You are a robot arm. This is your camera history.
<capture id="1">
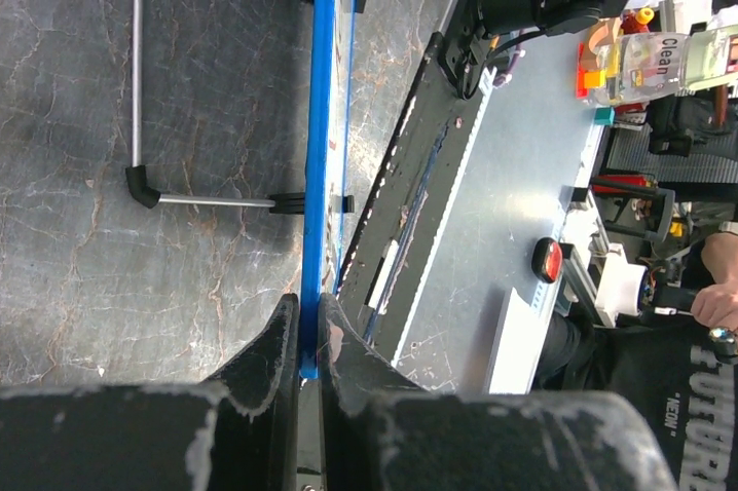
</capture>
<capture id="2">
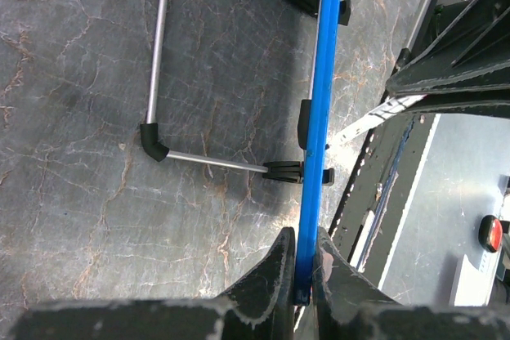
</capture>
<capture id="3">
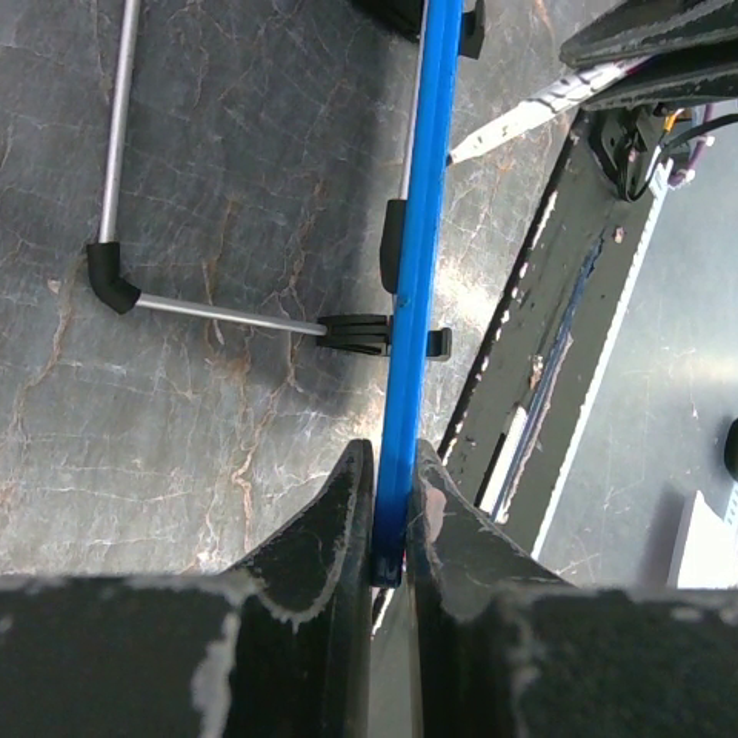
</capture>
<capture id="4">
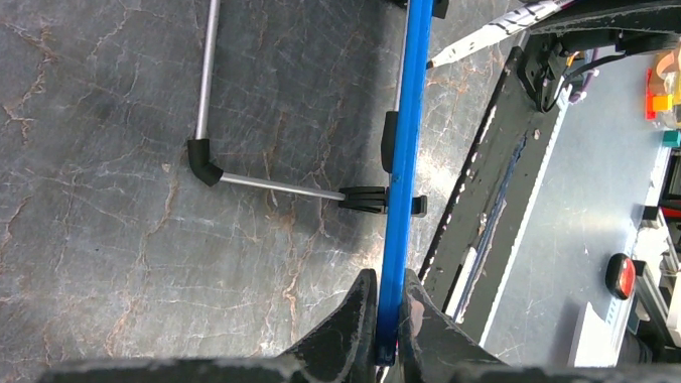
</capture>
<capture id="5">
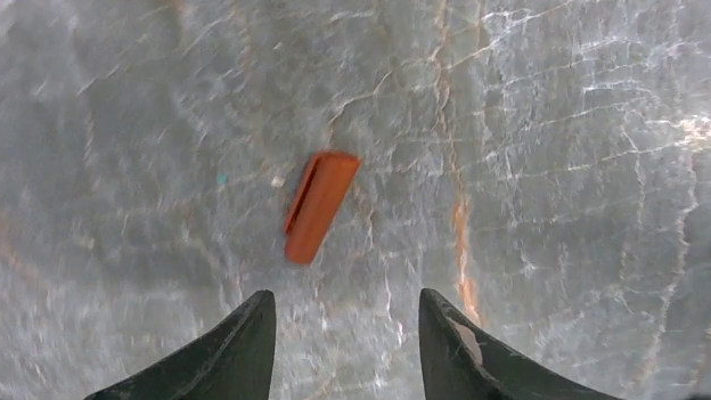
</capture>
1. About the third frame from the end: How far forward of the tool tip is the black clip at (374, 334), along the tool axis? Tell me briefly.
Around 5.1 in to go.
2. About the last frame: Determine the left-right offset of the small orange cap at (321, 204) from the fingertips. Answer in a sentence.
I'd say 0.3 in left.
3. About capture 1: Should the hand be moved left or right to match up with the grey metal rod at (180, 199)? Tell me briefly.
Easy: left.
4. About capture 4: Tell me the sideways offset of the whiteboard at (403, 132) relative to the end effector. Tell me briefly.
Looks like 0.2 in right.
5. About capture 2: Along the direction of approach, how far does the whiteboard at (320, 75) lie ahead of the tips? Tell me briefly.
Looks like 0.6 in.
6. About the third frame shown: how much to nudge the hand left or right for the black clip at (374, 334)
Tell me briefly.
Around 0.3 in left.
